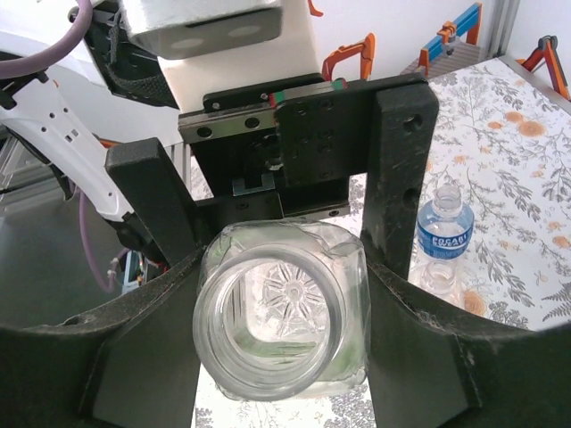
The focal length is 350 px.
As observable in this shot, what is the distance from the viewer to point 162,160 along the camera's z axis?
0.421ft

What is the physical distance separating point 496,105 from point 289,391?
73.1 cm

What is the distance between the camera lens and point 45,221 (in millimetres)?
742

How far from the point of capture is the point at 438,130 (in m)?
0.660

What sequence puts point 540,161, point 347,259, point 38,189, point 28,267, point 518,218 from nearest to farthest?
point 347,259, point 518,218, point 540,161, point 28,267, point 38,189

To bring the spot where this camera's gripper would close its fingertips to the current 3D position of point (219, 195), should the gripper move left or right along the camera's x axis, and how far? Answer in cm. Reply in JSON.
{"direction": "left", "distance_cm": 3.2}

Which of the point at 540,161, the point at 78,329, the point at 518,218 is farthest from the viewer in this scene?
the point at 540,161

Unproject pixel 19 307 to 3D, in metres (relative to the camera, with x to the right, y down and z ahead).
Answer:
(-0.468, 0.165, 0.607)

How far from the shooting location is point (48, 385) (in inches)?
2.06

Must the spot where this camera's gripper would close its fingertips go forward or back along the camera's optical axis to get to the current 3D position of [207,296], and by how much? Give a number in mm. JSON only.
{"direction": "back", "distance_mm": 31}

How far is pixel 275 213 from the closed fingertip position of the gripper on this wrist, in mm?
36

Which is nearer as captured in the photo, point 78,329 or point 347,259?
point 78,329

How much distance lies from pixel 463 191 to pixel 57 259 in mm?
743

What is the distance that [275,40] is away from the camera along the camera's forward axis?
12.0 centimetres

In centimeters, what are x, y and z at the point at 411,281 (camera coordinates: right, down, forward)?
(17.6, 9.7, 49.4)

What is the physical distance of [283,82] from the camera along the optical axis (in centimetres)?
13.4

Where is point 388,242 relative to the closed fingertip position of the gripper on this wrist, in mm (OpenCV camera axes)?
(45, -6, 2)

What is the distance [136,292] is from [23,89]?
405 mm

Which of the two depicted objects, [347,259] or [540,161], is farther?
[540,161]

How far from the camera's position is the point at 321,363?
113mm

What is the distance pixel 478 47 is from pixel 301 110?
871 millimetres

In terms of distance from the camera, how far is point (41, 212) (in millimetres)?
759

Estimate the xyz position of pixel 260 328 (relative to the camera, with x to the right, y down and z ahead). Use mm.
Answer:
(-10, 41, 124)

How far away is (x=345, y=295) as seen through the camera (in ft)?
0.400

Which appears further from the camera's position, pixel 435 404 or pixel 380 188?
pixel 380 188

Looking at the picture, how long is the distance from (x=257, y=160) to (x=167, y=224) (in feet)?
0.167

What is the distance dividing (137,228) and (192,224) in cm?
40.9
